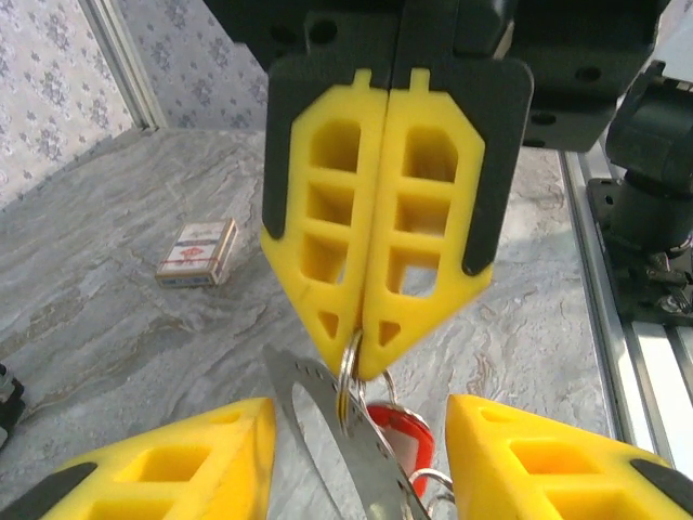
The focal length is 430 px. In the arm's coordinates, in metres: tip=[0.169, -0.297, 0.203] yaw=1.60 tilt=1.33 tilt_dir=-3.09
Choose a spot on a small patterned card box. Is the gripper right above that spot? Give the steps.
Small patterned card box: pixel (197, 249)
Going straight down, the gripper lands at: (358, 422)
Error right in the image ≈ -0.179 m
Error up in the image ≈ 0.288 m
Image right, in the arm's axes = (cos(yaw), sin(yaw)) = (cos(1.60), sin(1.60)) = (-0.029, 1.000)
Image up, in the arm's axes = (-sin(yaw), cos(yaw)) = (-1.000, -0.029)
Move = error right × image right + error up × image up = -0.179 × (-0.029, 1.000) + 0.288 × (-1.000, -0.029) = (-0.283, -0.187) m
Target = tip + move = (0.169, -0.297) + (-0.283, -0.187) = (-0.114, -0.484) m
Distance to move = √((-0.283)² + (-0.187)²) = 0.339 m
Lined up (within 0.02 m)? 0.339 ≥ 0.02, so no
